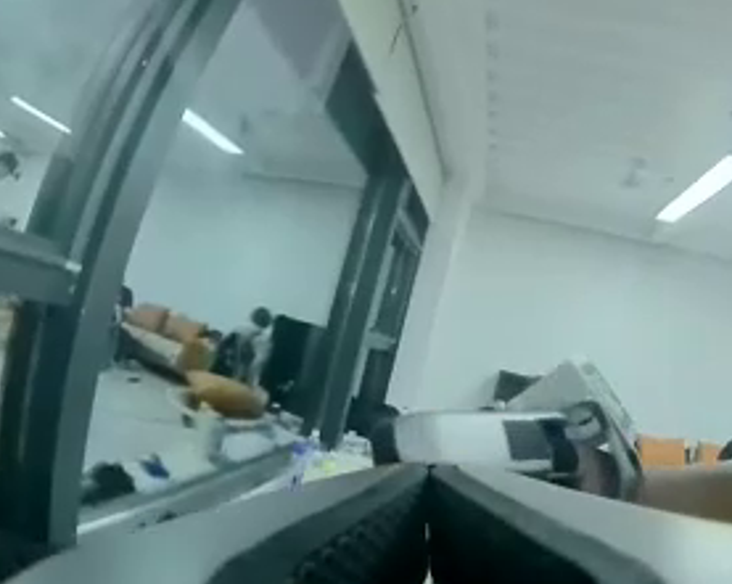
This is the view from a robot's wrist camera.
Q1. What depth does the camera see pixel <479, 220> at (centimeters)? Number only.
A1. 420.5

